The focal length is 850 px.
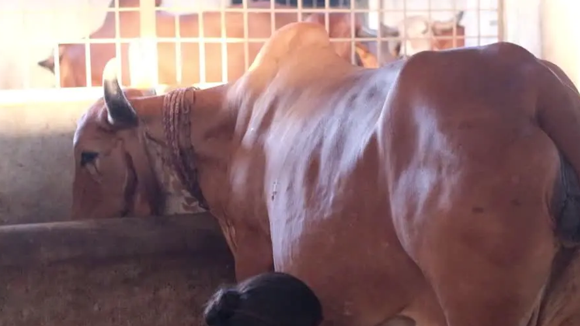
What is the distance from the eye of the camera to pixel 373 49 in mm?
6877

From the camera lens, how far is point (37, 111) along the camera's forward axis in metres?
4.07

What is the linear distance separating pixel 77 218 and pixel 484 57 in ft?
6.54

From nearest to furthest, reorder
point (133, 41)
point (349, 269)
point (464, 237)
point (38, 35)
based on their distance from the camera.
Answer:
1. point (464, 237)
2. point (349, 269)
3. point (133, 41)
4. point (38, 35)

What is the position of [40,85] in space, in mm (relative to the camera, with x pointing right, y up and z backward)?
(-2420, 758, -8193)

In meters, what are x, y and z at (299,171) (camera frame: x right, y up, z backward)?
(0.03, -0.02, -2.41)

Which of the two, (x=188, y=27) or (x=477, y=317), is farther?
(x=188, y=27)

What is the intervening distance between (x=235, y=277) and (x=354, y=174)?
112 cm

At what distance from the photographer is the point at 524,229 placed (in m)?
1.77

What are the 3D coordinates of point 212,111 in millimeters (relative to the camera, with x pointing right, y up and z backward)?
(-292, 193, -3199)

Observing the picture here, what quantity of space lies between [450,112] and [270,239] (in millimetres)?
1106

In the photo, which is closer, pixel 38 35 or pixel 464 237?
pixel 464 237

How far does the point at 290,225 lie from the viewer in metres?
2.37

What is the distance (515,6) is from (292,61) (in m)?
2.30

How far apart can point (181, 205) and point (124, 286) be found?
42 cm

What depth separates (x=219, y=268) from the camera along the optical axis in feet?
10.3

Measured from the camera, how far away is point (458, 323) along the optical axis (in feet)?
5.99

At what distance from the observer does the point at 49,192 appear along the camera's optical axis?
4.08 metres

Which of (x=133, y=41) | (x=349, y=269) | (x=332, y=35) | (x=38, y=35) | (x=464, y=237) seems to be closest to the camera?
(x=464, y=237)

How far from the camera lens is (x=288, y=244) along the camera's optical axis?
236 centimetres

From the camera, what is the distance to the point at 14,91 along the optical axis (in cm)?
410

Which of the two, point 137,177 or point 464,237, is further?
point 137,177

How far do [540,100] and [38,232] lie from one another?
1838 mm
